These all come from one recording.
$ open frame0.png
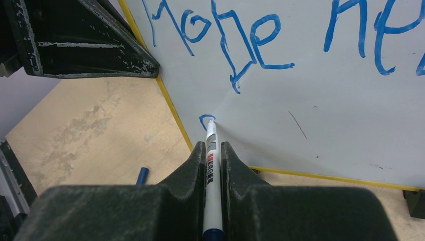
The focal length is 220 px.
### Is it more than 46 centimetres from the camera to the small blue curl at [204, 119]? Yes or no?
No

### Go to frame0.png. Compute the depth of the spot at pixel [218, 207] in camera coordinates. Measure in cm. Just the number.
9.1

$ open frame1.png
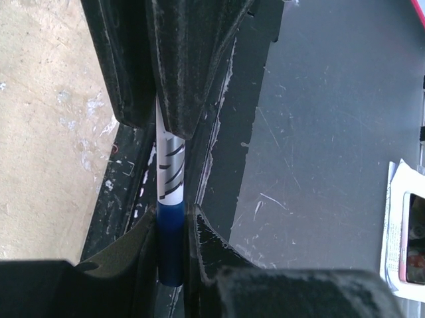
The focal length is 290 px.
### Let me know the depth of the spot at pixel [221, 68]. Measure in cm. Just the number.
32.5

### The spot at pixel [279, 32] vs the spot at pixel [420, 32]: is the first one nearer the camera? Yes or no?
Yes

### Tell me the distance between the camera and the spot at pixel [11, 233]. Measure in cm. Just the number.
20.7

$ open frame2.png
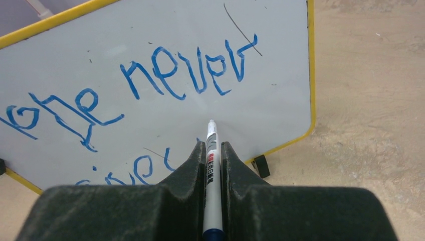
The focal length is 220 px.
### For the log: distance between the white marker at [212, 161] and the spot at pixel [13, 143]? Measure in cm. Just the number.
17.2

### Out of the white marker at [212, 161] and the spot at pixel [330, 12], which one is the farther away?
spot at pixel [330, 12]

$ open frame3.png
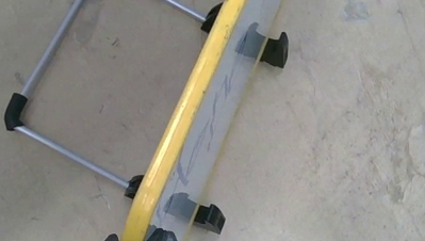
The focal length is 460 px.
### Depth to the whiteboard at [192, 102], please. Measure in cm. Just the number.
12.2

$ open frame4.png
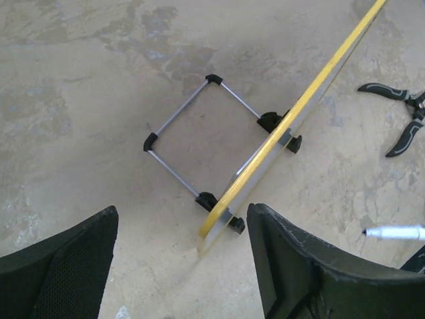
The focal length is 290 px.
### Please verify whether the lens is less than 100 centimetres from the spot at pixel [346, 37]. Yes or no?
Yes

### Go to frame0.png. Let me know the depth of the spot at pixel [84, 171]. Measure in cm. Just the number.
34.7

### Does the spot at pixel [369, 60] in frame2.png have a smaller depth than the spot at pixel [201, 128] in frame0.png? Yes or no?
No

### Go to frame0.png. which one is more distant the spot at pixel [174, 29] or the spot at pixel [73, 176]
spot at pixel [73, 176]

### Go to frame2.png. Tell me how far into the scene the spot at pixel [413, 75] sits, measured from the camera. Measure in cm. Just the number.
30.7

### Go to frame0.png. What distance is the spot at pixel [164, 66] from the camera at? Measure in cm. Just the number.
18.0

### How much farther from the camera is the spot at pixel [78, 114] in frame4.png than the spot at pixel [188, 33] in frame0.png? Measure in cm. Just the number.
20.8

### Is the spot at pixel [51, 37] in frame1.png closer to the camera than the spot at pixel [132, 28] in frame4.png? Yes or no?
Yes

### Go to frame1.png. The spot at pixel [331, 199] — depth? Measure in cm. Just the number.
41.4

